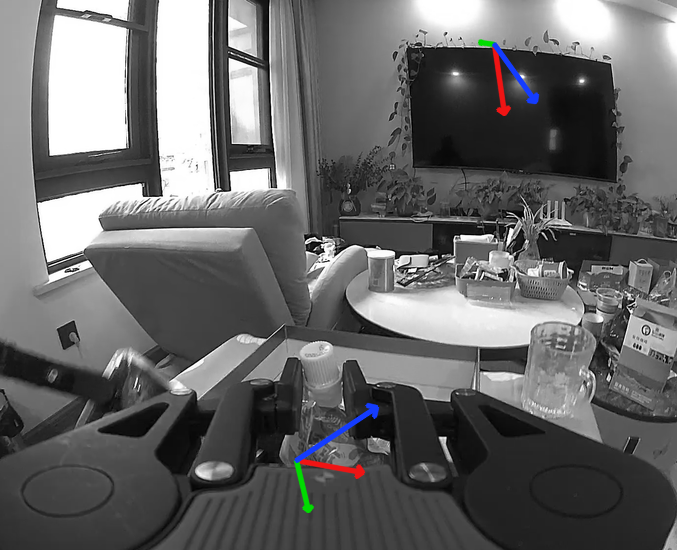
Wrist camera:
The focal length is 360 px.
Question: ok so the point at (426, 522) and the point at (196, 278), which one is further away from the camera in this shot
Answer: point at (196, 278)

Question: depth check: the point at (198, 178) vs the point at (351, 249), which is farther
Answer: point at (198, 178)

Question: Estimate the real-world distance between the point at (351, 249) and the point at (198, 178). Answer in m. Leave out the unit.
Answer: 1.16

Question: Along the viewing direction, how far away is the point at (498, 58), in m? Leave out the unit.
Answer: 2.07

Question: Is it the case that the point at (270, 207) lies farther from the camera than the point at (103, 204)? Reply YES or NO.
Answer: NO

